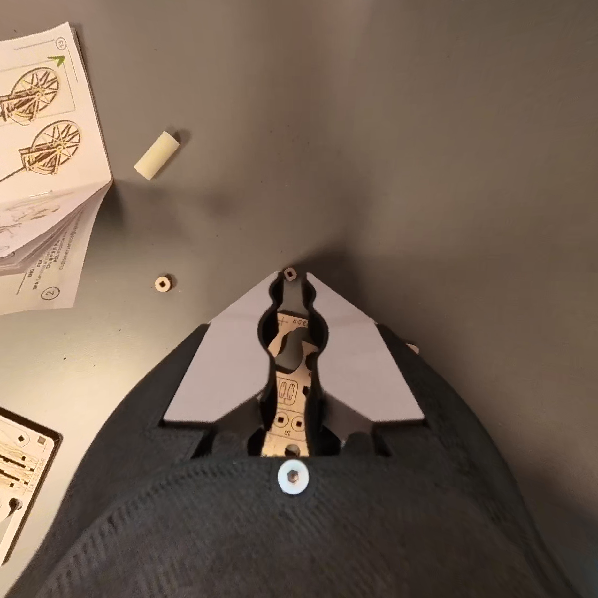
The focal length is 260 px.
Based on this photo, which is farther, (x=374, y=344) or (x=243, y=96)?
(x=243, y=96)

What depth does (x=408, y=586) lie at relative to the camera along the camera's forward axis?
0.124 ft

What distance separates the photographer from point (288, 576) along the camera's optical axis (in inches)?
1.51

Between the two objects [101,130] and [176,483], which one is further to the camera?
[101,130]

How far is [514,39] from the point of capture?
0.500ft

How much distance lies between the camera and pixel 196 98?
0.15 metres

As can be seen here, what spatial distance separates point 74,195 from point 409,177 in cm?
18.5

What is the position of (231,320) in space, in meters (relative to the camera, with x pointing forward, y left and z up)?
(0.097, 0.025, -0.008)

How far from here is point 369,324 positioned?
9.6cm

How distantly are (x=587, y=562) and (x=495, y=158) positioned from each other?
255 mm

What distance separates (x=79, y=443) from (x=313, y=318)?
16.9 cm

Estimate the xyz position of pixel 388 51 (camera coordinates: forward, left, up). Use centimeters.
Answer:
(15.2, -5.2, 14.4)

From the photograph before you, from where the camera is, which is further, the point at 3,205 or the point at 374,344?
the point at 3,205

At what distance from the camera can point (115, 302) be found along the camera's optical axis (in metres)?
0.15

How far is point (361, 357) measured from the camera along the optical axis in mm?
82

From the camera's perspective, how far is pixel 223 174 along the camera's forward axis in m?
0.15

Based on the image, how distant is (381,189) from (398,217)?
2.0 cm

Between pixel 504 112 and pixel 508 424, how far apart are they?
0.19 metres

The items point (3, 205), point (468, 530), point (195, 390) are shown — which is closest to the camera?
point (468, 530)

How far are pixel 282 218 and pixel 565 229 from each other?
0.557 feet

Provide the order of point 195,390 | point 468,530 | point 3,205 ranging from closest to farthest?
point 468,530
point 195,390
point 3,205

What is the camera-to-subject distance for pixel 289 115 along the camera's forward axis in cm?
15.2

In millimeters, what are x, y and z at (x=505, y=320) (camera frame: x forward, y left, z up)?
(157, -125, -13)
